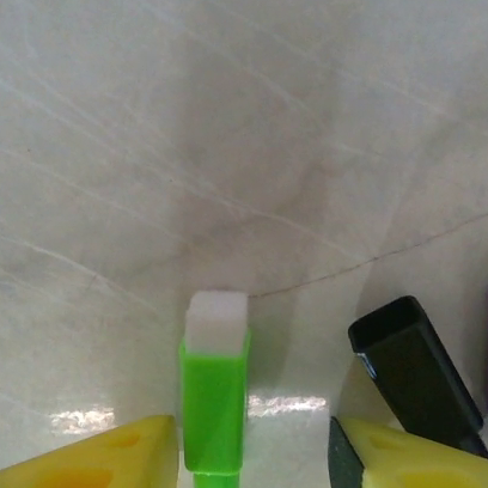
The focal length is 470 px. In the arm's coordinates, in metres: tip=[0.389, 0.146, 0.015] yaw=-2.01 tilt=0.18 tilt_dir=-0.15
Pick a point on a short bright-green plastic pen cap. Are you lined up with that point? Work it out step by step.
Short bright-green plastic pen cap: at (214, 407)
Where the gripper would land: (254, 436)
Error right in the image ≈ -0.006 m
Error up in the image ≈ 0.015 m
Image right, in the arm's axes = (cos(yaw), sin(yaw)) = (cos(-2.01), sin(-2.01)) = (-0.425, -0.905)
Image up, in the arm's axes = (-sin(yaw), cos(yaw)) = (0.905, -0.425)
Move = error right × image right + error up × image up = -0.006 × (-0.425, -0.905) + 0.015 × (0.905, -0.425) = (0.016, -0.001) m
Target = tip + move = (0.389, 0.146) + (0.016, -0.001) = (0.405, 0.145) m
Distance to move = √(0.016² + (-0.001)²) = 0.016 m
Lined up (within 0.02 m)? 0.016 < 0.02, so yes
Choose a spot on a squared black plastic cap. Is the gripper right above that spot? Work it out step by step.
Squared black plastic cap: at (414, 371)
Where the gripper would land: (254, 436)
Error right in the image ≈ 0.026 m
Error up in the image ≈ 0.021 m
Image right, in the arm's axes = (cos(yaw), sin(yaw)) = (cos(-2.01), sin(-2.01)) = (-0.425, -0.905)
Image up, in the arm's axes = (-sin(yaw), cos(yaw)) = (0.905, -0.425)
Move = error right × image right + error up × image up = 0.026 × (-0.425, -0.905) + 0.021 × (0.905, -0.425) = (0.008, -0.032) m
Target = tip + move = (0.389, 0.146) + (0.008, -0.032) = (0.397, 0.114) m
Distance to move = √(0.008² + (-0.032)²) = 0.033 m
Lined up (within 0.02 m)? 0.033 ≥ 0.02, so no
